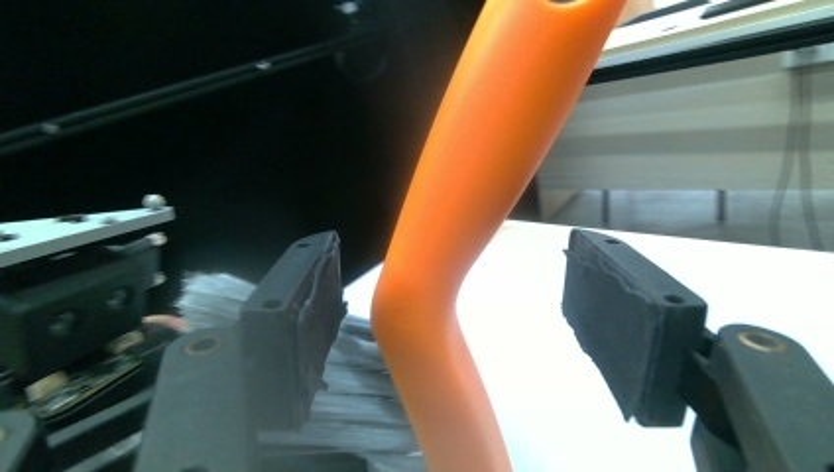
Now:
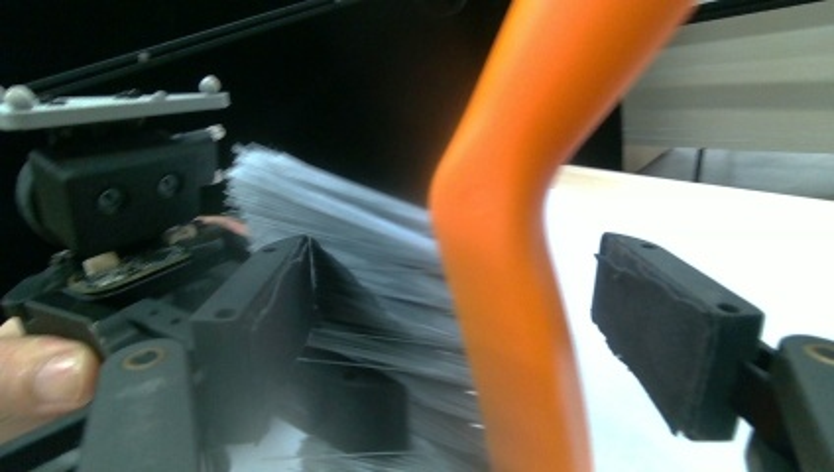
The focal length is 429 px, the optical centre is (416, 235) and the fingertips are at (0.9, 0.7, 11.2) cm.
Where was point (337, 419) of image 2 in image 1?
out of view
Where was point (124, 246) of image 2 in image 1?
[73, 363]
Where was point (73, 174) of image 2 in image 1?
[28, 306]
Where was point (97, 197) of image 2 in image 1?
[49, 323]
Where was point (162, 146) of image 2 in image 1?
[110, 263]
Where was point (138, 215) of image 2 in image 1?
[89, 333]
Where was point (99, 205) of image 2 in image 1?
[51, 330]
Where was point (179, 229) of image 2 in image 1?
[126, 336]
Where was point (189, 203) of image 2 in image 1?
[137, 311]
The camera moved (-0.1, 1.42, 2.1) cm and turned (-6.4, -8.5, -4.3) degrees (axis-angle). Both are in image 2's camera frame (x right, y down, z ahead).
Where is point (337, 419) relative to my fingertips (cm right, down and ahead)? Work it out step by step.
Match in image 1: out of view, so can't triangulate
Depth: about 10.9 cm
Right of the camera = (x - centre x) * depth / focal length = (337 - 416) * 10.9 / 429 = -2.0 cm
Down from the camera = (y - centre y) * depth / focal length = (419 - 235) * 10.9 / 429 = 4.7 cm
From the fingertips = (right, down, depth) - fingertips = (-2.0, 4.7, 10.9) - (0.9, 0.7, 11.2) = (-2.9, 4.0, -0.3) cm
Is that point where the fingertips would close? no
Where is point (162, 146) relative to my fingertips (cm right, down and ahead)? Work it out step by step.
Match in image 1: (110, 263)
Lens distortion: small
With the camera's turn undone = (110, 263) rotated by (6.4, 8.5, 4.3) degrees = (198, 196)
Shift in y = 196 - 146 = 50 px
Pixels from centre = 196 - 235 = -39 px
Depth = (focal length * move down - pixels from centre * move ahead) / shift = (429 * 1.42 - (-39) * 2.1) / 50 = (609.18 - (-81.9)) / 50 = 691.08 / 50 = 13.8 cm
Right of the camera = (x - centre x) * depth / focal length = (162 - 416) * 13.8 / 429 = -8.2 cm
Down from the camera = (y - centre y) * depth / focal length = (146 - 235) * 13.8 / 429 = -2.9 cm
From the fingertips = (right, down, depth) - fingertips = (-8.2, -2.9, 13.8) - (0.9, 0.7, 11.2) = (-9.1, -3.6, 2.6) cm
Is that point where the fingertips would close? no
